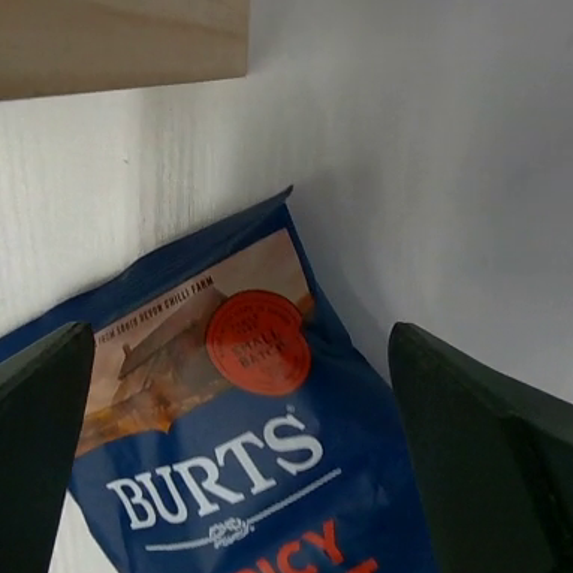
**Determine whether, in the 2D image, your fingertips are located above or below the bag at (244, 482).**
Above.

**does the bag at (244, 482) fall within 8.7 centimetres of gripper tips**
Yes.

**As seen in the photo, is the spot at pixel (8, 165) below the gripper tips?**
No.

